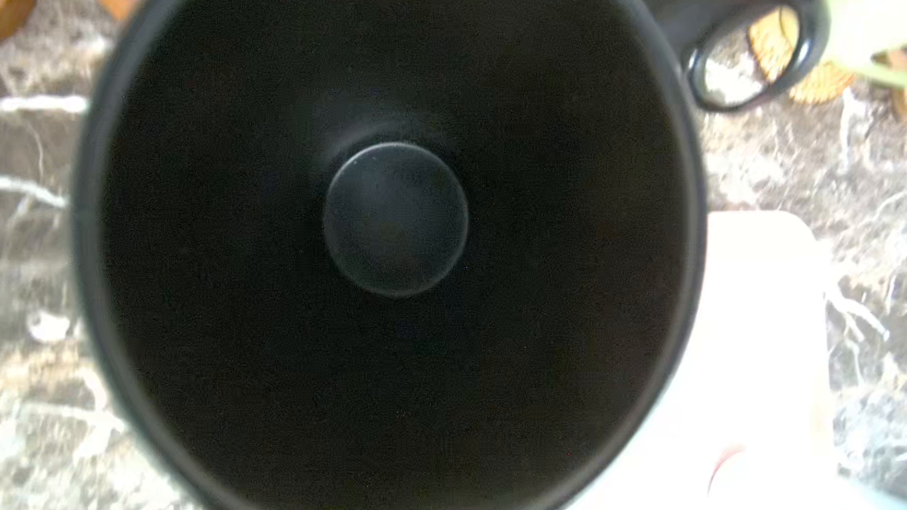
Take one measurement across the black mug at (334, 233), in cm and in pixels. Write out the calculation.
Real size ≈ 9.0 cm
Edges: (73, 233), (704, 233)
Apparent size = 704 − 73 = 631 px
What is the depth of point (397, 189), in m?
0.14
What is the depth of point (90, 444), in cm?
17.0
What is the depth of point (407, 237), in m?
0.14
